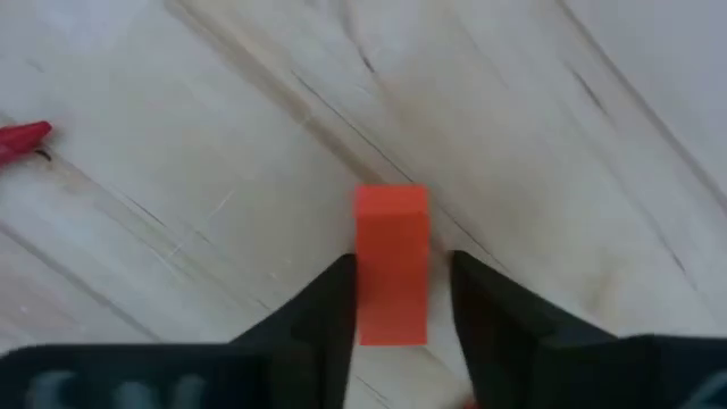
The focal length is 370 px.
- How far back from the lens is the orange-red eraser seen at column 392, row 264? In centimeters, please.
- roughly 9 cm
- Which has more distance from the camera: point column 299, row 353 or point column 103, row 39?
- point column 103, row 39
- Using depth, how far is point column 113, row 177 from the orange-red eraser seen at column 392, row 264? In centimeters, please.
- roughly 7 cm
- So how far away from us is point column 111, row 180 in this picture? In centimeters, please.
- roughly 9 cm
